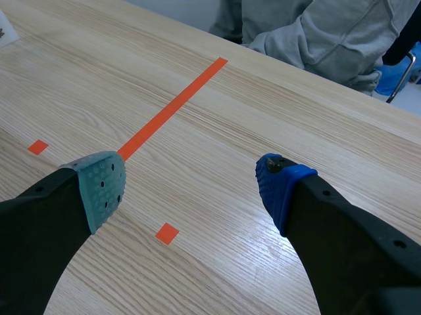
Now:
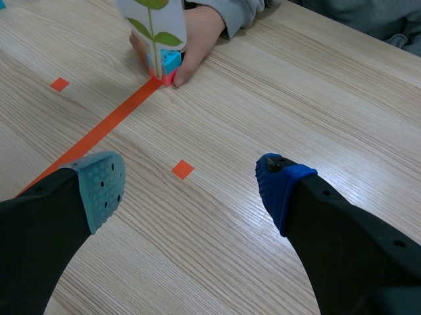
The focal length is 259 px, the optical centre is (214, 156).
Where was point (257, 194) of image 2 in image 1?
[245, 256]
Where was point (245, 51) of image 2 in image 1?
[225, 104]
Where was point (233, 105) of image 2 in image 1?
[216, 161]
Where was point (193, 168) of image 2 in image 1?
[177, 231]
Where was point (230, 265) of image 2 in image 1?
out of view
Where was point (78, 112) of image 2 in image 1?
hidden
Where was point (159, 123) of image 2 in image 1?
[142, 184]
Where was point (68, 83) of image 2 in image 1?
[46, 145]
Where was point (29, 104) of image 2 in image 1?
[4, 169]
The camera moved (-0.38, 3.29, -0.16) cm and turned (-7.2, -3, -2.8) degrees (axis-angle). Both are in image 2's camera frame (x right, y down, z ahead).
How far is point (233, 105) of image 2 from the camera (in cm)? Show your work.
Match in image 1: (216, 161)
Lens distortion: small
Corrected for the turn = (216, 161) rotated by (7.2, 3, 2.8) degrees = (230, 129)
Shift in y = 129 - 105 = 24 px
Pixels from centre = 129 - 156 = -27 px
Depth = (focal length × move down - pixels from centre × move ahead) / shift = (259 × 3.29 - (-27) × (-0.16)) / 24 = (852.11 - 4.32) / 24 = 847.79 / 24 = 35.3 cm
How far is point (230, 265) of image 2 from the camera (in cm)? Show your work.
Match in image 1: out of view, so can't triangulate
Depth ≈ 25.8 cm
